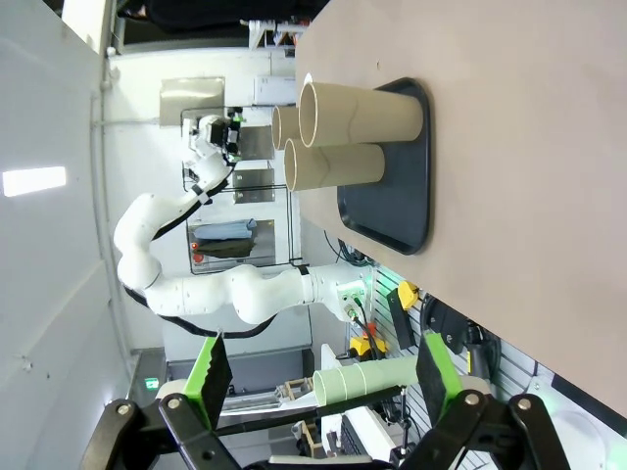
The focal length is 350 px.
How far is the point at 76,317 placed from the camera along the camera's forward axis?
9.844ft

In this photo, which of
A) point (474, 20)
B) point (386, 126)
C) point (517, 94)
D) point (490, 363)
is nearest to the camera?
point (517, 94)

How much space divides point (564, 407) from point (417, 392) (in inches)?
17.27

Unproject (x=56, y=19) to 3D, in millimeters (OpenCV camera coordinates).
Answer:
(-2511, -2174, 2268)

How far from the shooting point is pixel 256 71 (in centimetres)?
407.6

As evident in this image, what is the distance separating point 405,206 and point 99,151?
14.134ft

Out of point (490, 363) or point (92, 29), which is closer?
point (490, 363)

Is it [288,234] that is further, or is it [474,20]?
[288,234]

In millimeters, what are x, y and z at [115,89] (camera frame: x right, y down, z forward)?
(-2546, -1955, 3742)

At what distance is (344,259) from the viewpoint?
1.096m

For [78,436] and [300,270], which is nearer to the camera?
[300,270]

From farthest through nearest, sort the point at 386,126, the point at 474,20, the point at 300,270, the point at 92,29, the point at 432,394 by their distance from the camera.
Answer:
the point at 92,29
the point at 300,270
the point at 386,126
the point at 474,20
the point at 432,394

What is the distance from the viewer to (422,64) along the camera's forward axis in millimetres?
437

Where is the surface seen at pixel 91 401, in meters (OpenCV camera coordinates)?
(-2.370, 1.686, 2.986)

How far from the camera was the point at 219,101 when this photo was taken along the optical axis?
4026 mm

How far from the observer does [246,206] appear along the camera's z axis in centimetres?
420.8

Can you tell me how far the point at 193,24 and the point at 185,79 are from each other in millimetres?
1935

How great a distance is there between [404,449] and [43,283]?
3107 millimetres

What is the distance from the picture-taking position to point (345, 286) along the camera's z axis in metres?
1.005

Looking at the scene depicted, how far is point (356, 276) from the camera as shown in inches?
39.94

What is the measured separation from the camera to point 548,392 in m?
0.413

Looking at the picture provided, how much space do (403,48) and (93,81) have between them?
14.720ft

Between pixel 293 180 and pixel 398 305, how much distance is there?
1.461 ft
